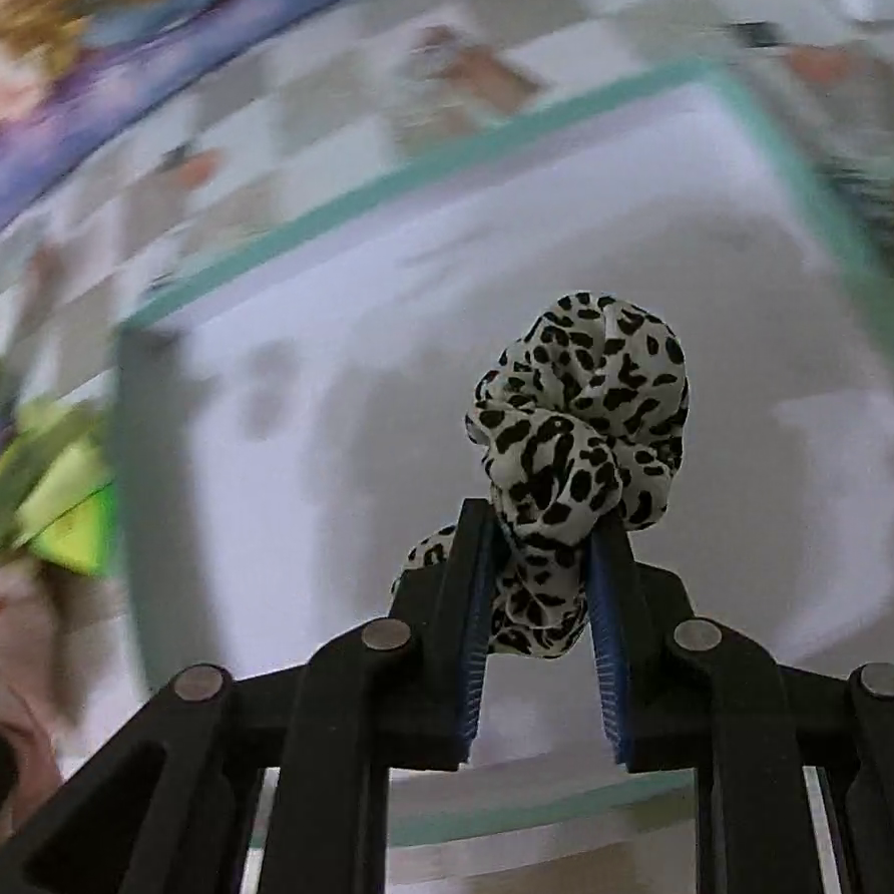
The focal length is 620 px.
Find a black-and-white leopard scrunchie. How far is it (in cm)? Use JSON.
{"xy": [582, 421], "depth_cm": 11.6}
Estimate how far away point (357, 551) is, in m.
0.210
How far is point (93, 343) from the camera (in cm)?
29.2
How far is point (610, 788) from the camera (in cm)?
14.8
